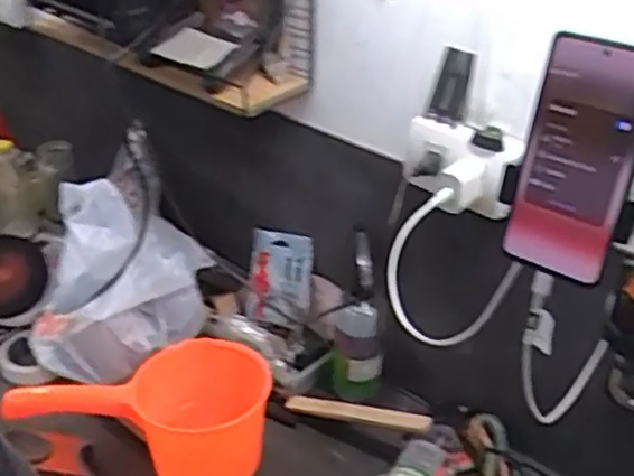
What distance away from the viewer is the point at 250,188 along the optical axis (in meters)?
1.100

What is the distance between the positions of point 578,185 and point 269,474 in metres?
0.582

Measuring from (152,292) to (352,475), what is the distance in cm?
37.0

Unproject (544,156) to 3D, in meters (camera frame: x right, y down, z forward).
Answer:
(0.153, -0.055, 0.508)

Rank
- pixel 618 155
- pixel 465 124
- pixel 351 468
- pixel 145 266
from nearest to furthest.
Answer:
pixel 618 155
pixel 465 124
pixel 351 468
pixel 145 266

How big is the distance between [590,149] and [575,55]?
62mm

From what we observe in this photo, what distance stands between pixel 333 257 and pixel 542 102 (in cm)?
55.6

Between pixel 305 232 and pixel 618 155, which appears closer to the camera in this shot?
pixel 618 155

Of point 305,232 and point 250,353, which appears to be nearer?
point 250,353

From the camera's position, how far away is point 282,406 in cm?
101.8

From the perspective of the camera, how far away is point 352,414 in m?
0.956

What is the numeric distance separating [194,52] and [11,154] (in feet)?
2.118

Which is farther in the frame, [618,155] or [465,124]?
[465,124]

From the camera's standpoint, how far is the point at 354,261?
0.982 m

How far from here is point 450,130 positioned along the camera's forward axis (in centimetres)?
80.6

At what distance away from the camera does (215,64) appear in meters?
0.911

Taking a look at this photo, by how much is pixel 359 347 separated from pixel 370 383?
0.087 metres

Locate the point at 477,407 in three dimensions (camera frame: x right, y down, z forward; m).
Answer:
(0.198, 0.209, 0.938)

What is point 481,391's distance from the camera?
92.4 centimetres

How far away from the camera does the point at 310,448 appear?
38.07 inches

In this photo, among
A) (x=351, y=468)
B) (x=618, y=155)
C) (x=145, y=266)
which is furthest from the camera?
(x=145, y=266)

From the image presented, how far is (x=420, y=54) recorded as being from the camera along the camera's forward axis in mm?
879

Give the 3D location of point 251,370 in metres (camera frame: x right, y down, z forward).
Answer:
(-0.080, 0.162, 0.937)
